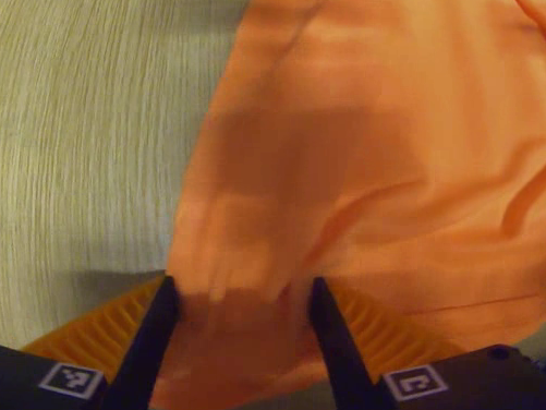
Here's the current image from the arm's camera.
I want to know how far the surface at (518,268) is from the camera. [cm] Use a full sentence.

The range from the camera to the surface at (518,268) is 15.4 centimetres.

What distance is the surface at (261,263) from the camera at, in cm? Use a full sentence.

Judging by eye, the surface at (261,263) is 14.8 centimetres from the camera.

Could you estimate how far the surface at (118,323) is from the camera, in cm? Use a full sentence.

The range from the camera to the surface at (118,323) is 10.7 centimetres.

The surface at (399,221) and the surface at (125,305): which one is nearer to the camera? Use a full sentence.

Of the two, the surface at (399,221) and the surface at (125,305), the one nearest the camera is the surface at (125,305).

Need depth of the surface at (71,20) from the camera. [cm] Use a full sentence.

The distance between the lens and the surface at (71,20) is 15.5 centimetres.

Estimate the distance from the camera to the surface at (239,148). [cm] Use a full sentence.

Judging by eye, the surface at (239,148) is 15.3 centimetres from the camera.

